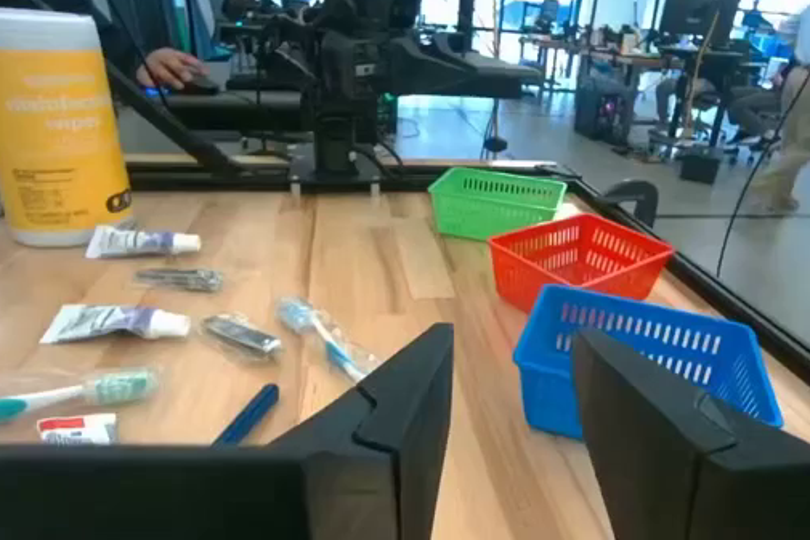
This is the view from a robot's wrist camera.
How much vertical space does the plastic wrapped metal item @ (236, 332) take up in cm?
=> 1.5
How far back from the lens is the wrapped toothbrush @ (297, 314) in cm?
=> 43.4
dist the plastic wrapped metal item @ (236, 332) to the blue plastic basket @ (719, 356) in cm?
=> 35.9
